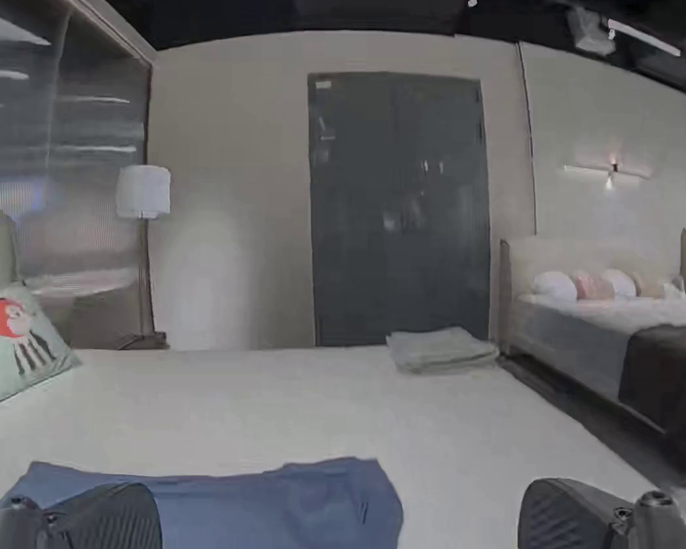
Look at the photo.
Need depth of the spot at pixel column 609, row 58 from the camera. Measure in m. approx. 2.83 m
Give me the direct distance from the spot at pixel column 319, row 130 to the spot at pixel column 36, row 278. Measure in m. approx. 2.23 m
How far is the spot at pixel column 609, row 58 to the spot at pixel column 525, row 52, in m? approx. 1.14 m
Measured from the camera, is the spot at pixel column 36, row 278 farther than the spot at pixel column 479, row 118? nope
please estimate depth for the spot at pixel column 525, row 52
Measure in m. approx. 2.79 m
